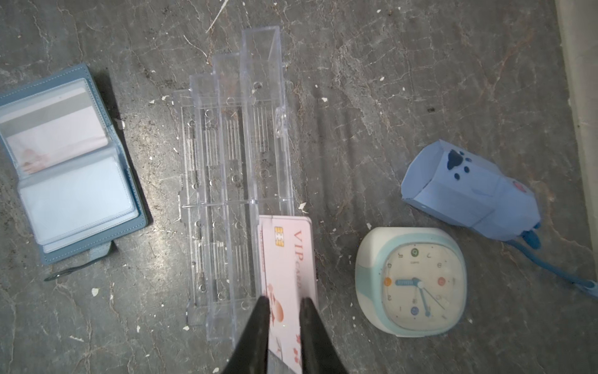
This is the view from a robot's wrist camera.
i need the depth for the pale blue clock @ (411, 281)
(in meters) ~0.198 meters
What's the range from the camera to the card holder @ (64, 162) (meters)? ~0.204 meters
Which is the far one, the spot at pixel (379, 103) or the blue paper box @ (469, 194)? the spot at pixel (379, 103)
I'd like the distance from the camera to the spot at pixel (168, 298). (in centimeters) ~21.4 centimeters
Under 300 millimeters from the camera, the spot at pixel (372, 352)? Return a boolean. true
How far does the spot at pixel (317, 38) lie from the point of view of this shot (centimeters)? ~23.1 centimeters
